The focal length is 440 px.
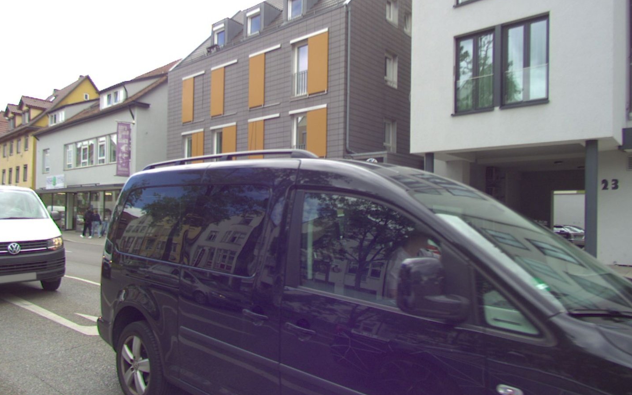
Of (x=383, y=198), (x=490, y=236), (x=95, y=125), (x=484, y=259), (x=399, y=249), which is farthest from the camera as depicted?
(x=95, y=125)

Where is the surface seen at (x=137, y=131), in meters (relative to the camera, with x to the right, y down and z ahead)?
(-10.80, -3.88, 26.06)

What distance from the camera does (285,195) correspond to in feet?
7.88

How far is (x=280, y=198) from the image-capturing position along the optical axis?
2.47m

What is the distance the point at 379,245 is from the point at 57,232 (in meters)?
6.70

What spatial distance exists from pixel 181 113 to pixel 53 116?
19.6m

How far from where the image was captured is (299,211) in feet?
7.88

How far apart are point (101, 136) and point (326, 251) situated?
95.9 feet

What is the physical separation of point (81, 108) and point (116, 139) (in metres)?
12.1

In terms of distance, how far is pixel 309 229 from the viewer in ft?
7.76

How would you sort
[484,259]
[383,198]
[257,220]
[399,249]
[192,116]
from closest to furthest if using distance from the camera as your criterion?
[383,198]
[257,220]
[399,249]
[484,259]
[192,116]

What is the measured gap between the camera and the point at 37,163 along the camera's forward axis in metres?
36.3

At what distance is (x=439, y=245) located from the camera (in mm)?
2639

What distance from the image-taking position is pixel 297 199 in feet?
7.84

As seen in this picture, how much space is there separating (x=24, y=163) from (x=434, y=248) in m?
44.9

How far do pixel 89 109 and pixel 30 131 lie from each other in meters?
10.2

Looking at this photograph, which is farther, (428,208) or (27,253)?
(27,253)

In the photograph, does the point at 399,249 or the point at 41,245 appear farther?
the point at 41,245

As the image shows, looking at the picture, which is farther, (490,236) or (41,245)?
(41,245)

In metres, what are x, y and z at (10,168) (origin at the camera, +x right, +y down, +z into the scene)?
(-30.23, -2.80, 41.42)

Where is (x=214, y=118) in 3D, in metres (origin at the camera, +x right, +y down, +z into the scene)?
(-4.80, -3.64, 20.80)

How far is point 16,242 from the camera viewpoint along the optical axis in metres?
6.75

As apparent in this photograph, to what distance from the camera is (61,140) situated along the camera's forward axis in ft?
108
